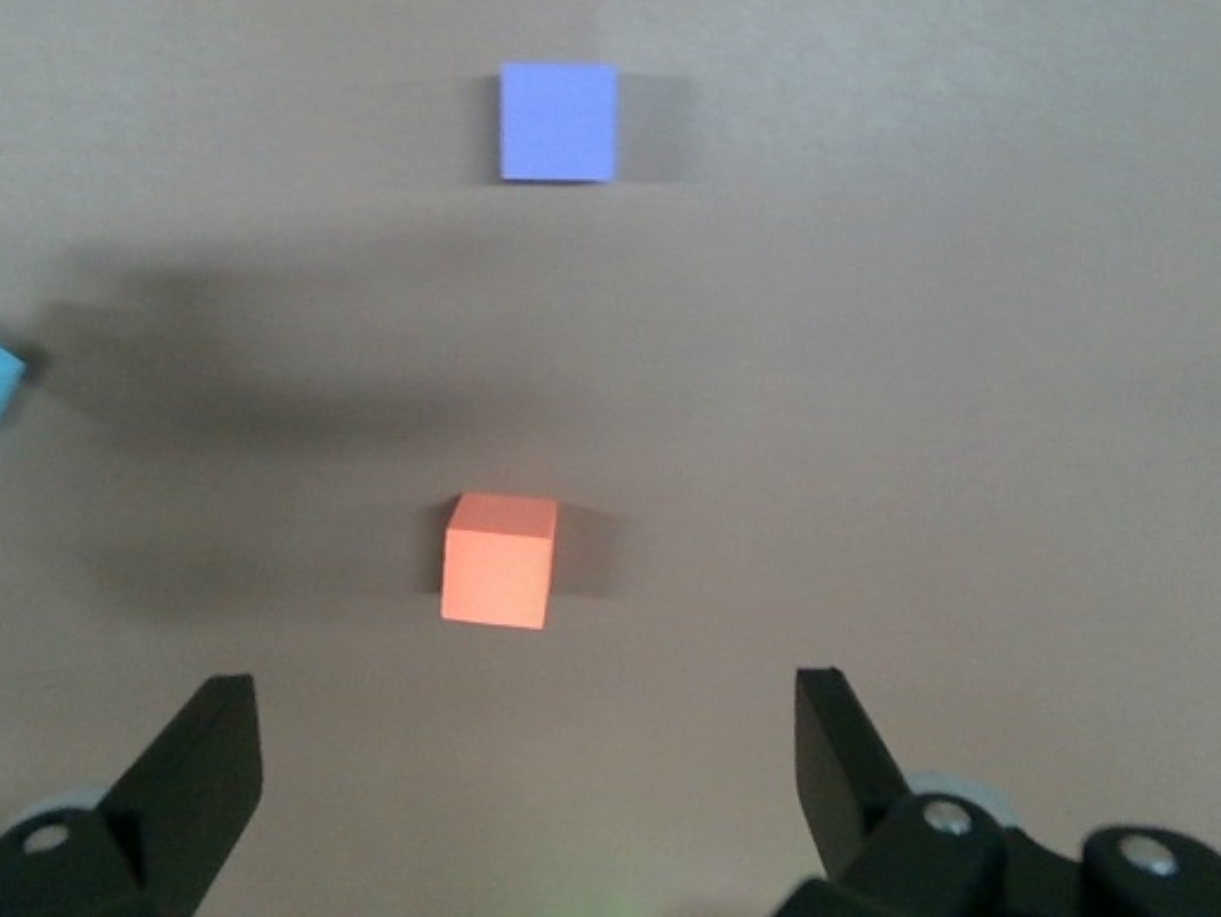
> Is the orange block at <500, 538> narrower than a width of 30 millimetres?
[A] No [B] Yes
[A]
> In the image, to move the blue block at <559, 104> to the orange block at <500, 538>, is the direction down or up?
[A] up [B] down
[B]
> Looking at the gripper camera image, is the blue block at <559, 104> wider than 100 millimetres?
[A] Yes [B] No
[B]
